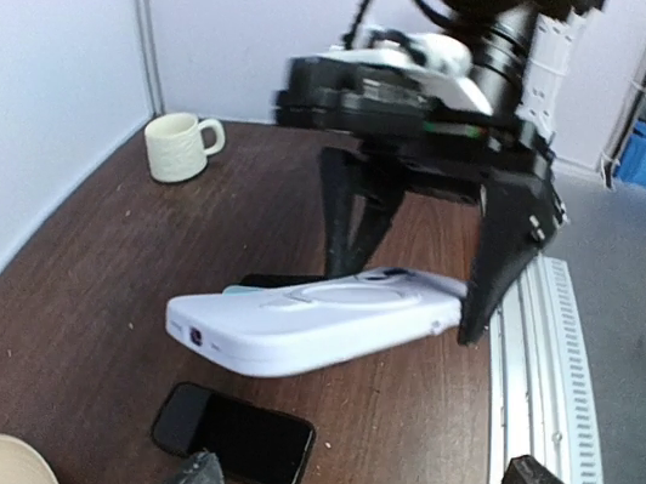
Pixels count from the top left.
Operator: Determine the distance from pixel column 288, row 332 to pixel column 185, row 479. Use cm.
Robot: 5.3 cm
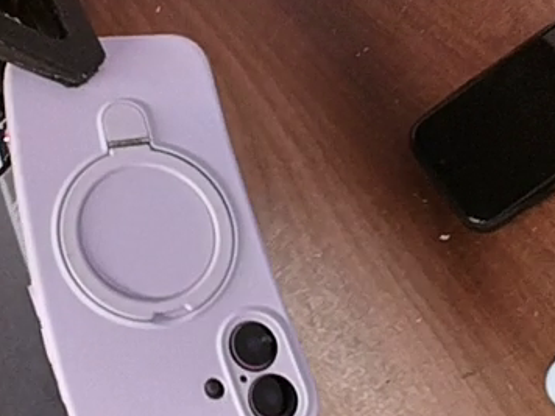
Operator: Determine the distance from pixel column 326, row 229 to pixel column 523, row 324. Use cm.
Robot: 12.6 cm
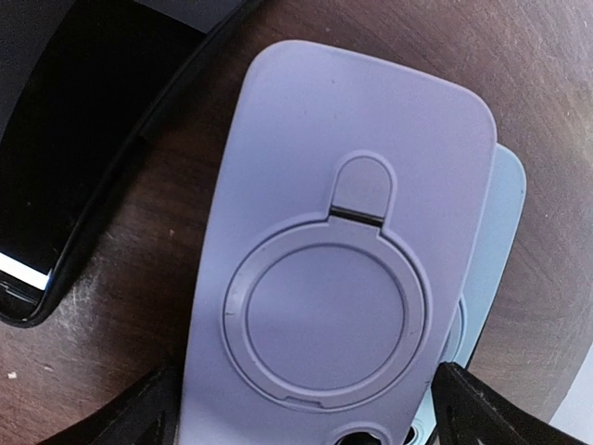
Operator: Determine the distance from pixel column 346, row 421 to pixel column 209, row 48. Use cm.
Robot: 11.4 cm
